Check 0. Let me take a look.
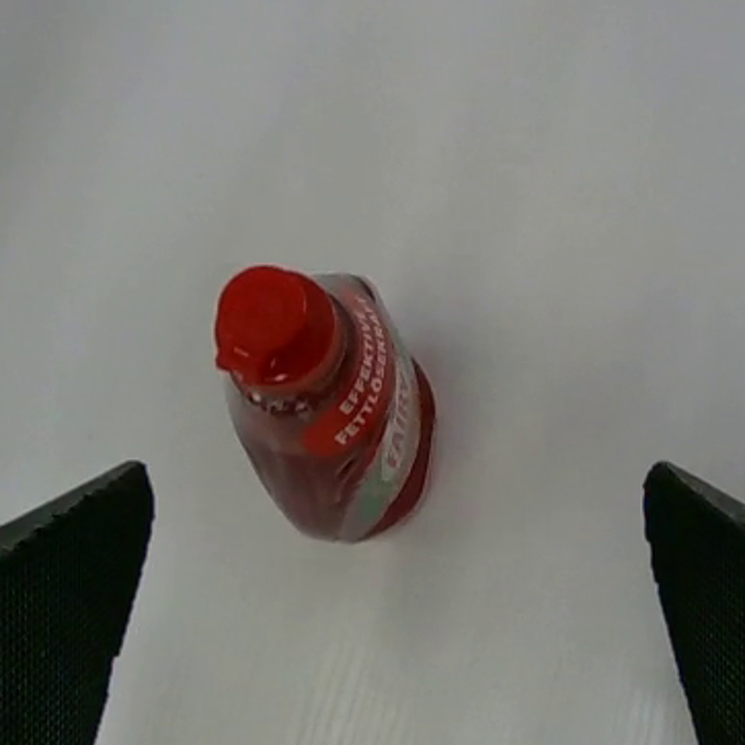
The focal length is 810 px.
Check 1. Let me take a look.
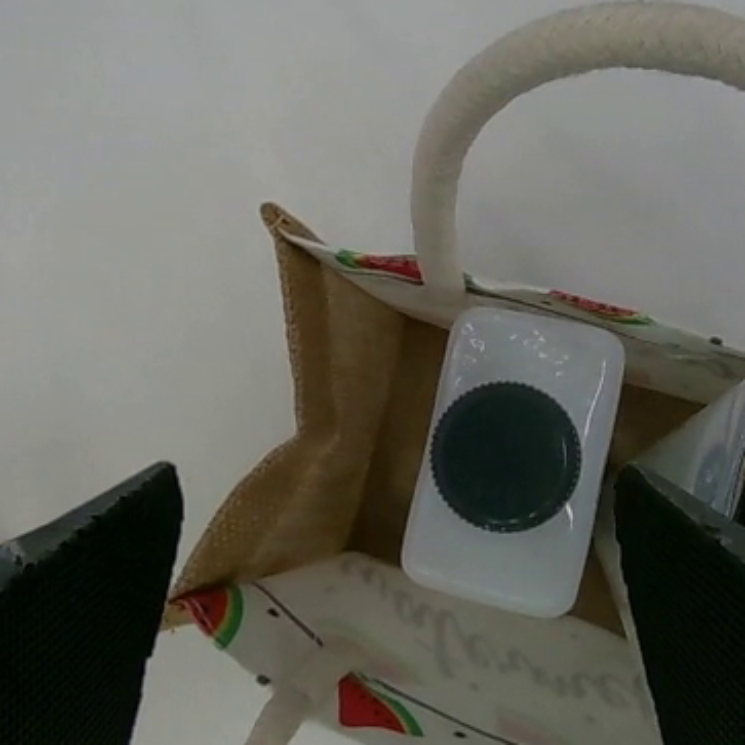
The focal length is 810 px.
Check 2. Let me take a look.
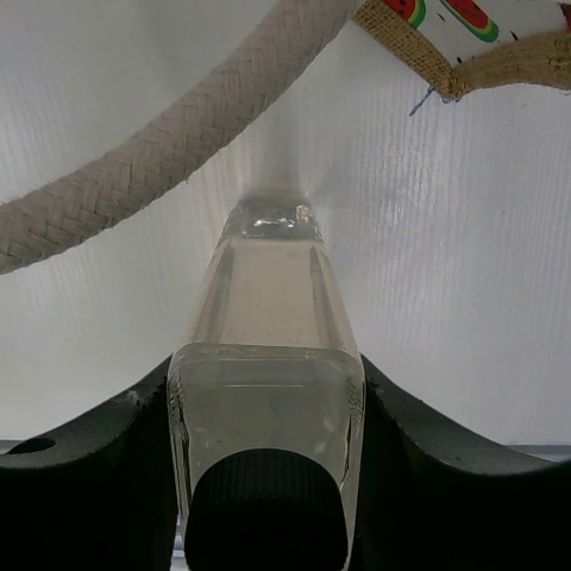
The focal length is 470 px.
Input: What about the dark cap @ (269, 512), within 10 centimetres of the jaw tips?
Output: yes
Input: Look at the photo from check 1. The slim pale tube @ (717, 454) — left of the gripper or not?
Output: no
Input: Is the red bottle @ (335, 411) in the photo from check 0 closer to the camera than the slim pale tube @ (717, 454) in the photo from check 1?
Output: no
